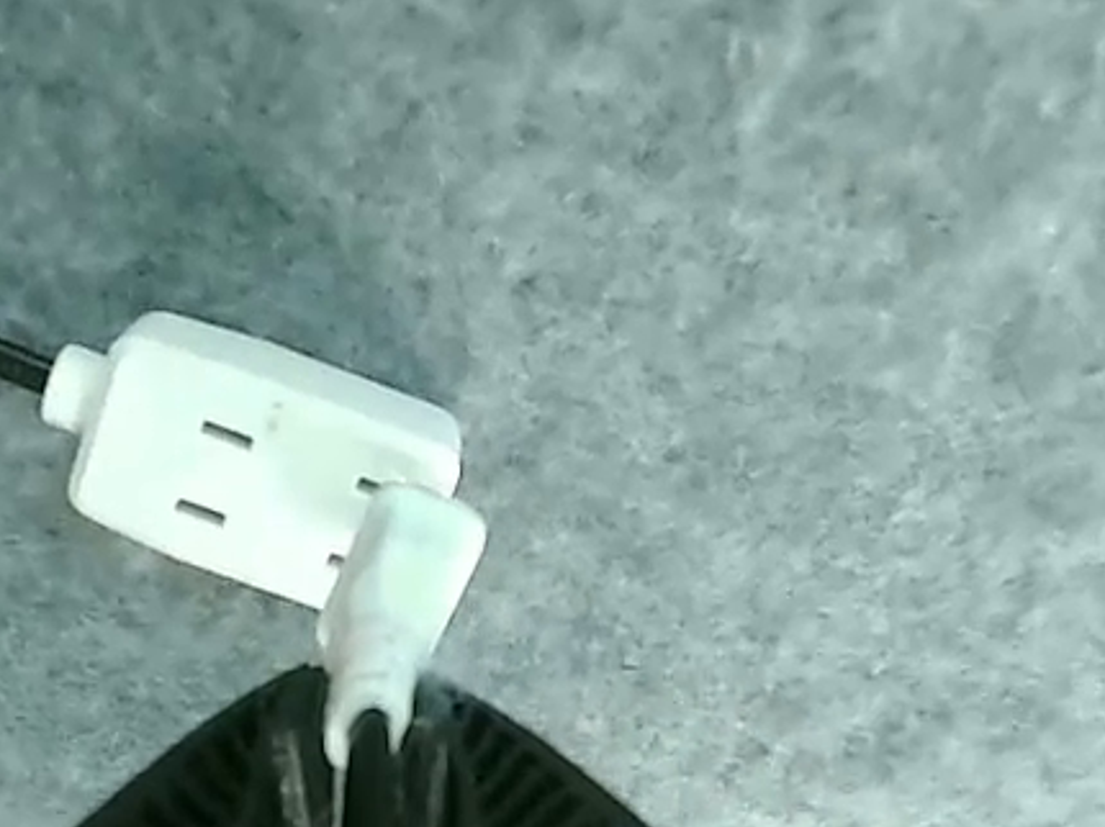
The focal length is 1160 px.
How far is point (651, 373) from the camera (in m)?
0.168
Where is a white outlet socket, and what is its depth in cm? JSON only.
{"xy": [260, 466], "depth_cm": 15.4}
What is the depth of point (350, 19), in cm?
14.9
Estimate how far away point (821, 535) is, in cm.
17.8
